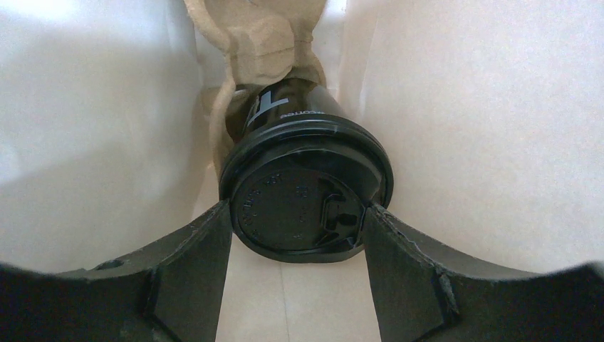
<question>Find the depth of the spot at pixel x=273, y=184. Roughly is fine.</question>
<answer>0.14 m.</answer>
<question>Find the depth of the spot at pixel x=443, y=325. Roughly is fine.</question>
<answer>0.06 m.</answer>
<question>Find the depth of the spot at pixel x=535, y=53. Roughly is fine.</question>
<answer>0.12 m.</answer>
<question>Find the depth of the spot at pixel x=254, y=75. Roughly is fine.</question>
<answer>0.20 m.</answer>
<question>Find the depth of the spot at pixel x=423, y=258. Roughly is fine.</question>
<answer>0.08 m.</answer>
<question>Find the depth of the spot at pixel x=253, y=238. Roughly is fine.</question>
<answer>0.15 m.</answer>
